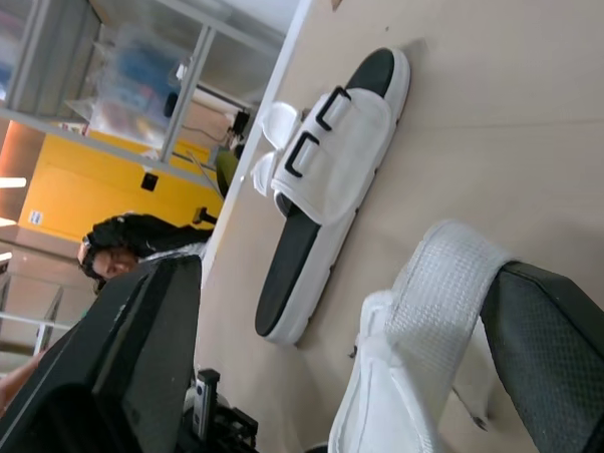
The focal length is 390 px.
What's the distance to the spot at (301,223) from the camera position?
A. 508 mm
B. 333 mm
B
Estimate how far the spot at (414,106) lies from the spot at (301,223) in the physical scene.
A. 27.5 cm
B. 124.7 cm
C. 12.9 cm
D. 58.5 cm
C
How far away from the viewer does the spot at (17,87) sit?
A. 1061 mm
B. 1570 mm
A
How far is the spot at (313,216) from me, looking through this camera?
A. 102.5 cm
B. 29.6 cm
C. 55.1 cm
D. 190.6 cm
B
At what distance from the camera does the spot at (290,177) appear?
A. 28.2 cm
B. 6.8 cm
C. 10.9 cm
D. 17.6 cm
A
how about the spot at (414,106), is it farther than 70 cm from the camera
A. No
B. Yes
A
